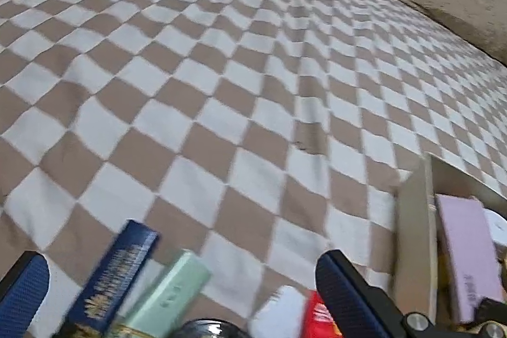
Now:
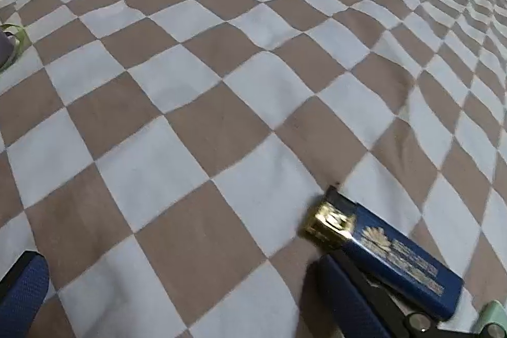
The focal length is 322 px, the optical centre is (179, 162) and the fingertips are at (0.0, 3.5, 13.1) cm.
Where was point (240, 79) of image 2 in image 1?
out of view
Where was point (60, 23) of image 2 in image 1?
out of view
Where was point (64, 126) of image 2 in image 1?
out of view
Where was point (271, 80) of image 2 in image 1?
out of view
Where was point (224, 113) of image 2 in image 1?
out of view
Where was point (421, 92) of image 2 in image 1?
[97, 100]
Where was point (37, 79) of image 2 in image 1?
out of view
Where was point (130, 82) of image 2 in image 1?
out of view
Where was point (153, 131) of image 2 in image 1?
out of view
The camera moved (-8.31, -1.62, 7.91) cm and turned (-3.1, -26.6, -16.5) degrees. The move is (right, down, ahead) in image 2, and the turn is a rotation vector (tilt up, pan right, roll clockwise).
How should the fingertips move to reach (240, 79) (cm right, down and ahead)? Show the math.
In image 1: out of view, so can't triangulate
Estimated depth ≈ 16.1 cm
Right of the camera ≈ 3.2 cm
Down from the camera ≈ -4.3 cm
Offset = (right, down, depth) − fingertips = (3.2, -4.3, 16.1) − (0.0, 3.5, 13.1) = (3.2, -7.8, 3.0) cm
Would the fingertips close on that exact spot? no
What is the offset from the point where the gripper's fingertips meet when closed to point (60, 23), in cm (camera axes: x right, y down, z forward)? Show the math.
In image 1: out of view, so can't triangulate
Estimated depth ≈ 20.7 cm
Right of the camera ≈ -8.6 cm
Down from the camera ≈ -10.1 cm
Offset = (right, down, depth) − fingertips = (-8.6, -10.1, 20.7) − (0.0, 3.5, 13.1) = (-8.6, -13.6, 7.6) cm
Would the fingertips close on that exact spot? no
